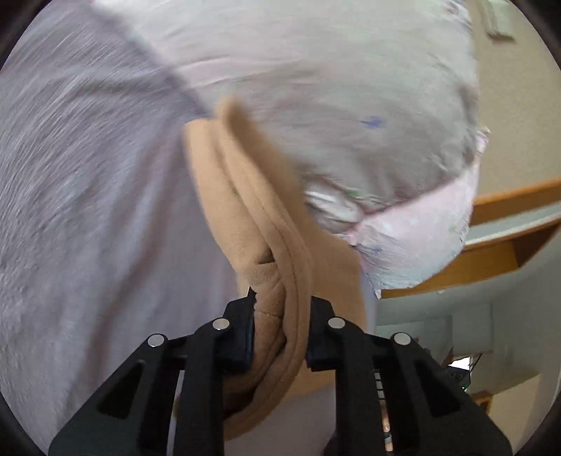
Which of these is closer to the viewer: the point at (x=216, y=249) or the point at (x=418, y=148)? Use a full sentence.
Looking at the point at (x=216, y=249) and the point at (x=418, y=148), what sits nearer the lens is the point at (x=216, y=249).
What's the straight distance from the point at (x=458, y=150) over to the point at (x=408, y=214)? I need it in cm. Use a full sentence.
The Euclidean distance from the point at (x=458, y=150) to the point at (x=408, y=214) measures 18.9 cm.
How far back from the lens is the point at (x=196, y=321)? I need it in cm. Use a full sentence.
The distance from the camera to the point at (x=196, y=321) is 13.0 cm.
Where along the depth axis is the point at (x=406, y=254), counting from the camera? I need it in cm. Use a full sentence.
From the look of it, the point at (x=406, y=254) is 46.3 cm from the camera.
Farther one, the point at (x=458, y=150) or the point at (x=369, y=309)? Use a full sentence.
Of the point at (x=458, y=150) and the point at (x=369, y=309), the one with the larger depth is the point at (x=369, y=309).
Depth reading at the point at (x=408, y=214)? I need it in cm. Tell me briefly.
The point at (x=408, y=214) is at a depth of 40.6 cm.
